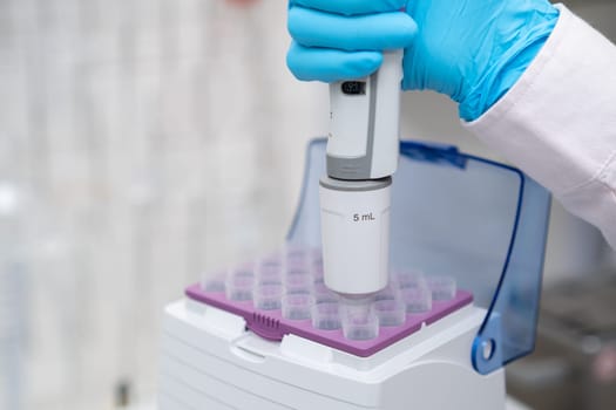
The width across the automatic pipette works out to 3.0 cm.
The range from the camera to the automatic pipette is 55.7 cm.
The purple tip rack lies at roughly 55.5 cm from the camera.
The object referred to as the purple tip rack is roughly 13.0 cm long.
